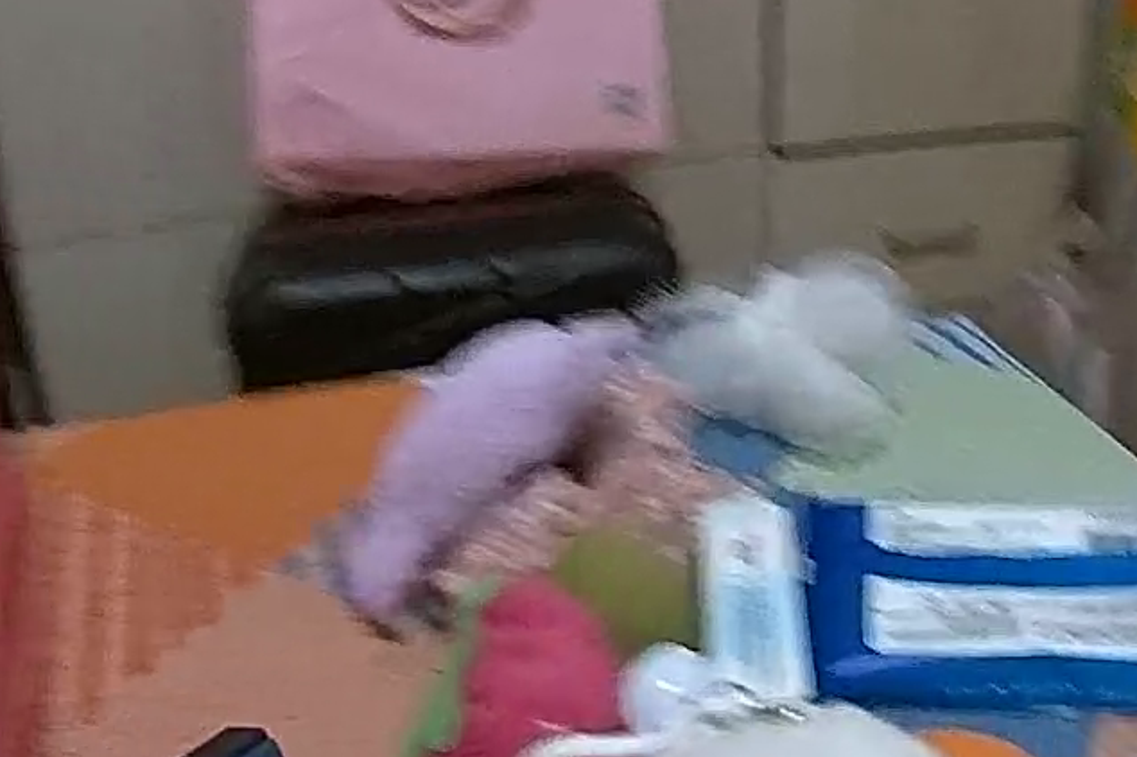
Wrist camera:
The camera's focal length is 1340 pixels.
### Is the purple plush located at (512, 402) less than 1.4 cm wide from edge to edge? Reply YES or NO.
NO

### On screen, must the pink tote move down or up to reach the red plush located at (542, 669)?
down

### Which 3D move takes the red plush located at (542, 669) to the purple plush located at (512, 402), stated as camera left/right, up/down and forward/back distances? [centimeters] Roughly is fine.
2 cm left, then 6 cm up, then 9 cm forward

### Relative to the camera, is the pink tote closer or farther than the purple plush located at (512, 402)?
farther

